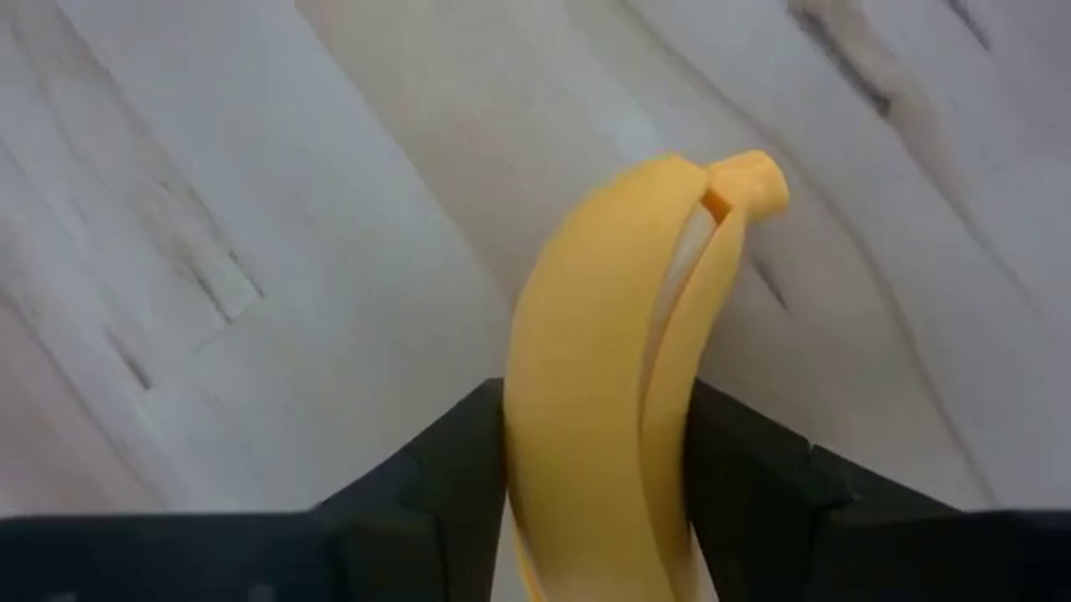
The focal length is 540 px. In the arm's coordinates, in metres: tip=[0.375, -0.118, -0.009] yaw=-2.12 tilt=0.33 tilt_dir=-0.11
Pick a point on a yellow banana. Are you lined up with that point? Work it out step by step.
Yellow banana: pixel (611, 368)
Going straight down, the gripper lands at: (589, 396)
Gap right in the picture ≈ 0.005 m
Gap up in the picture ≈ 0.011 m
Picture right, in the arm's axes = (cos(yaw), sin(yaw)) = (cos(-2.12), sin(-2.12)) = (-0.522, -0.853)
Picture up, in the arm's axes = (-sin(yaw), cos(yaw)) = (0.853, -0.522)
Move = gap right × picture right + gap up × picture up = 0.005 × (-0.522, -0.853) + 0.011 × (0.853, -0.522) = (0.007, -0.010) m
Goal = tip + move = (0.375, -0.118) + (0.007, -0.010) = (0.382, -0.128) m
Length of the move = √(0.007² + (-0.010)²) = 0.012 m
Lined up (within 0.02 m)? 0.012 < 0.02, so yes
